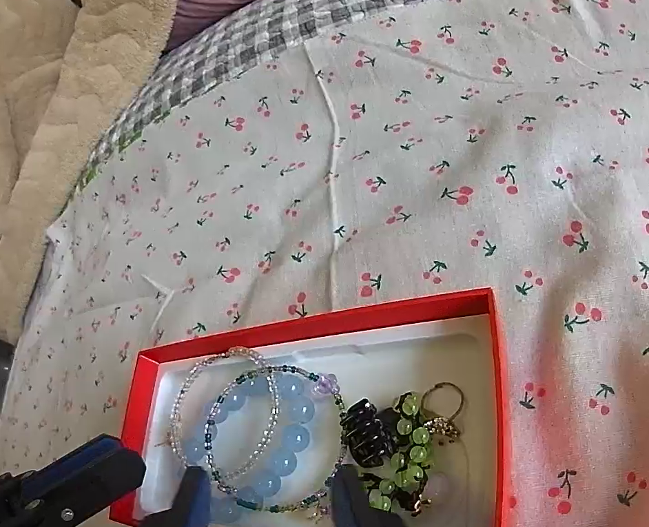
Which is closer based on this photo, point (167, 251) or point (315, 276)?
point (315, 276)

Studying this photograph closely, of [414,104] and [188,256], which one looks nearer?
[414,104]

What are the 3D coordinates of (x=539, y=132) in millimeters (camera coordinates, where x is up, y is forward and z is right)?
(78, 207, 118)

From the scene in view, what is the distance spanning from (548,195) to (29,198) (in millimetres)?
607

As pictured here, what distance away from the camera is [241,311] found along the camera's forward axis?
0.865 feet

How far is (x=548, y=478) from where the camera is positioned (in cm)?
13.8

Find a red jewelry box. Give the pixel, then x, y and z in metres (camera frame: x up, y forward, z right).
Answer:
[497,367], at (-0.029, 0.122, 0.054)

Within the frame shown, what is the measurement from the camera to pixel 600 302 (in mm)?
162

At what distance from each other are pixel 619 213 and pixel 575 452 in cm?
11.7

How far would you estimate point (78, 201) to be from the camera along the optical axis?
458 mm

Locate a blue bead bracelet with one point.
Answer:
(295, 439)

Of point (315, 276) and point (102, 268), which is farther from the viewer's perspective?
point (102, 268)

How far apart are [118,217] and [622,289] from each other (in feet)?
1.420

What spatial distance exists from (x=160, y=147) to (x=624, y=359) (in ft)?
1.285

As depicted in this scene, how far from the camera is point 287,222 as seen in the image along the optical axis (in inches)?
10.99

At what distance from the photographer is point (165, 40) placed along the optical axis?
0.489 metres

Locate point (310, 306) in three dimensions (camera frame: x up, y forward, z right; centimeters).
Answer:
(-2.4, 23.8, -0.8)

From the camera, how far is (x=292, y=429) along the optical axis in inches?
6.19

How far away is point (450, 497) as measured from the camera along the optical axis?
12.3cm
